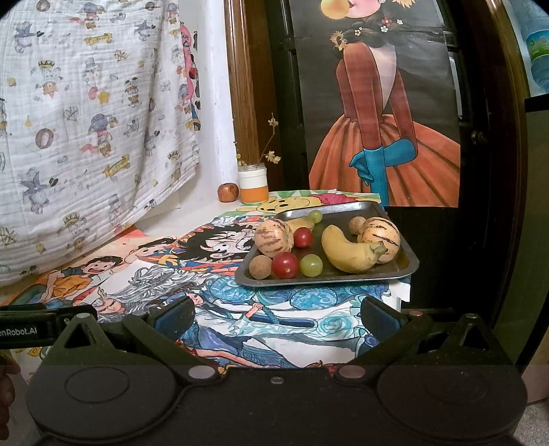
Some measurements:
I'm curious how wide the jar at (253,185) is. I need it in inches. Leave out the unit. 3.2
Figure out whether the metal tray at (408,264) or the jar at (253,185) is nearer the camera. metal tray
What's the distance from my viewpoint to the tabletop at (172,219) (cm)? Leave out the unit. 62.4
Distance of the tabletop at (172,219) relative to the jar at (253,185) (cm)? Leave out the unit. 23.9
